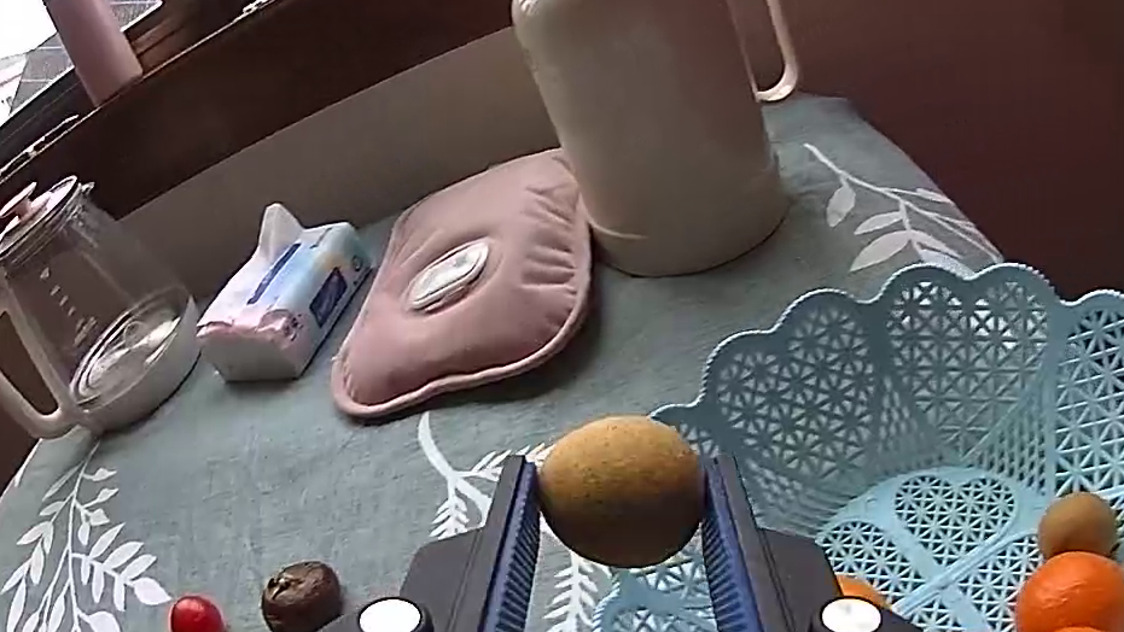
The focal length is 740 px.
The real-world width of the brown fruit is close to 1.0 inches.
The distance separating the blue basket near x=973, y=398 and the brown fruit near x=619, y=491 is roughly 8.2 inches.
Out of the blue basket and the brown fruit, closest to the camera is the brown fruit.
